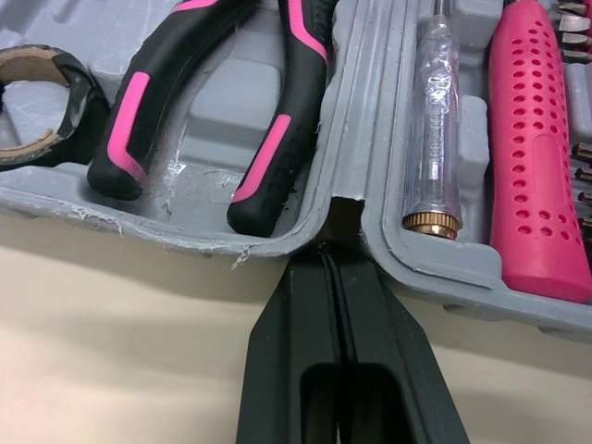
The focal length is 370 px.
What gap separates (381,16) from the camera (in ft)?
0.37

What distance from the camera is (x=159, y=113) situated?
0.10 meters

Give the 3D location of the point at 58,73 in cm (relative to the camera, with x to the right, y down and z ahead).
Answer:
(-7.0, -4.4, 10.7)

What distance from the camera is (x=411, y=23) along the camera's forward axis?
4.40 inches

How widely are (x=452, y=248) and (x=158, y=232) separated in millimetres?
66

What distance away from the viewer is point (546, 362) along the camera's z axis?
0.293 ft

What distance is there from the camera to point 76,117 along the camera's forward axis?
0.10 m

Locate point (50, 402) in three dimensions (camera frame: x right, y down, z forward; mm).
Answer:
(-57, 42, 84)

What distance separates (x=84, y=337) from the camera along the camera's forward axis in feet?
0.29

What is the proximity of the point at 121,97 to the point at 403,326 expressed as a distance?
86 mm

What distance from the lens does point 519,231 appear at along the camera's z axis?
0.09 metres

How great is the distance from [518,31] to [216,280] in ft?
0.39

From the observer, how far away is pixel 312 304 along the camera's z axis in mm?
68

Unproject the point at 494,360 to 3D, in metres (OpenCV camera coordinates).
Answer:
(0.049, 0.034, 0.089)

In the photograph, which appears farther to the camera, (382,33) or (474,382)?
(382,33)

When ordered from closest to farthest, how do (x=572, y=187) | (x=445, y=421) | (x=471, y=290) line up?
1. (x=445, y=421)
2. (x=471, y=290)
3. (x=572, y=187)

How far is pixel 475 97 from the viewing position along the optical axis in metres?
0.11

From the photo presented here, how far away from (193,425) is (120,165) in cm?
6.2

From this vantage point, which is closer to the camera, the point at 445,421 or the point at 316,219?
the point at 445,421

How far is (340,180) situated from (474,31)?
0.254 ft

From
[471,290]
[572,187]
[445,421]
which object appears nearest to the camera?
[445,421]

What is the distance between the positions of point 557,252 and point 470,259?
0.82 inches

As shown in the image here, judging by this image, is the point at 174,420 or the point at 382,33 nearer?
the point at 174,420
